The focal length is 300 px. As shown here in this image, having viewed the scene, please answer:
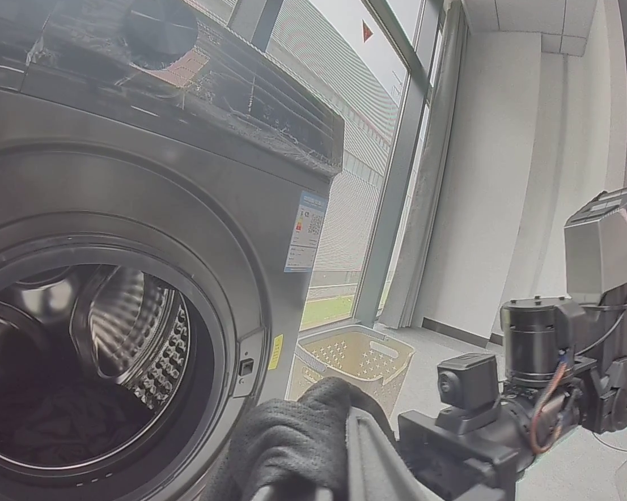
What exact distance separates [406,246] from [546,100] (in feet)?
6.093

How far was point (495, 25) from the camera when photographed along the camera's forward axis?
2004 mm

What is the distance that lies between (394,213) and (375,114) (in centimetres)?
69.6

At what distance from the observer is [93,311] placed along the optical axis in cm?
44.5

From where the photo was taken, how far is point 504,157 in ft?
6.685

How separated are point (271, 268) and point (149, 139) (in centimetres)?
20.6

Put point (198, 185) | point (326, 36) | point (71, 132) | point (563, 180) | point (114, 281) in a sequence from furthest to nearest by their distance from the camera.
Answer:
point (563, 180) > point (326, 36) > point (114, 281) > point (198, 185) > point (71, 132)

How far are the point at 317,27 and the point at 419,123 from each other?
3.731ft

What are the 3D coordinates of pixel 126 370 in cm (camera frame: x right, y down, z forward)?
(-39.3, 24.8, 53.4)

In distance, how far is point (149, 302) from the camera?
565mm

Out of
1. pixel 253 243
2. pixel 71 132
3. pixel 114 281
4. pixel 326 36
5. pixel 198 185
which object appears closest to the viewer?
pixel 71 132

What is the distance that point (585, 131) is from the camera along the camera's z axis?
5.856 ft

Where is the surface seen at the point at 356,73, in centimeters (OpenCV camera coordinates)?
(22.4, -97.2, 146.7)

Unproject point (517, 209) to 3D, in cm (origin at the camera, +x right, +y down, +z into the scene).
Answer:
(158.8, -32.6, 199.3)

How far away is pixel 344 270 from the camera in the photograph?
6.255ft

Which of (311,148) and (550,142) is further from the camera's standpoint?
(550,142)

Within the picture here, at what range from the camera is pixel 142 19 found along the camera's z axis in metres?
0.170

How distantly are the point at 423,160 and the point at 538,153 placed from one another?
105.2 centimetres

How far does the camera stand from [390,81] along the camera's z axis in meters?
1.802

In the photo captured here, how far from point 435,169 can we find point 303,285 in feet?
6.652

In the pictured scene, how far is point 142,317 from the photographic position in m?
0.558

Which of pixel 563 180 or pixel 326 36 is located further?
pixel 563 180

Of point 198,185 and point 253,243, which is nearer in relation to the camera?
point 198,185
